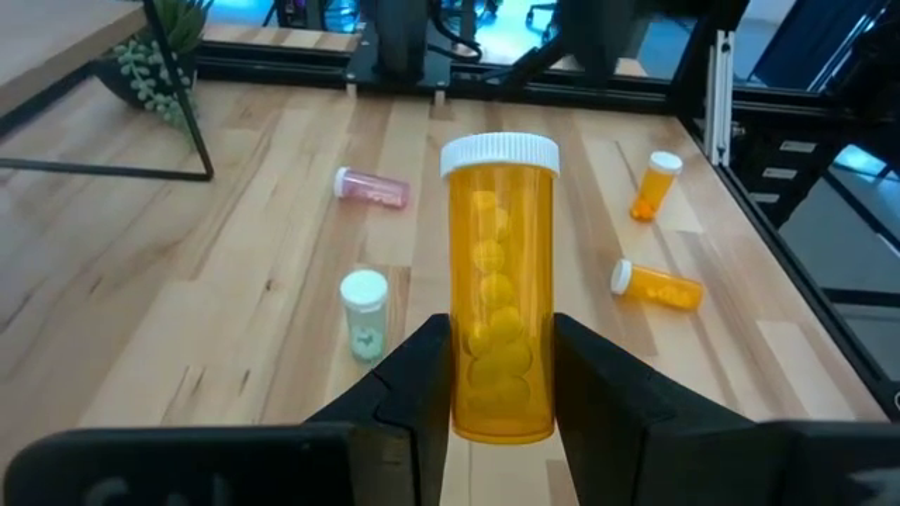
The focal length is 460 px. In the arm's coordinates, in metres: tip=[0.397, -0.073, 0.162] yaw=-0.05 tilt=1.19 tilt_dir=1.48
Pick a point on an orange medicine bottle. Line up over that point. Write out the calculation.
Orange medicine bottle: at (501, 267)
Spot straight below the gripper: (496, 336)
Error right in the picture ≈ -0.003 m
Error up in the picture ≈ -0.001 m
Picture right, in the arm's axes = (cos(yaw), sin(yaw)) = (cos(-0.05), sin(-0.05)) = (0.999, -0.050)
Picture up, in the arm's axes = (-sin(yaw), cos(yaw)) = (0.050, 0.999)
Move = error right * picture right + error up * picture up = -0.003 * (0.999, -0.050) + (-0.001) * (0.050, 0.999) = (-0.003, -0.001) m
New position = tip + move = (0.397, -0.073) + (-0.003, -0.001) = (0.394, -0.074) m
Length of the move = sqrt((-0.003)^2 + (-0.001)^2) = 0.003 m
Already lined up (within 0.02 m)? 0.003 < 0.02, so yes
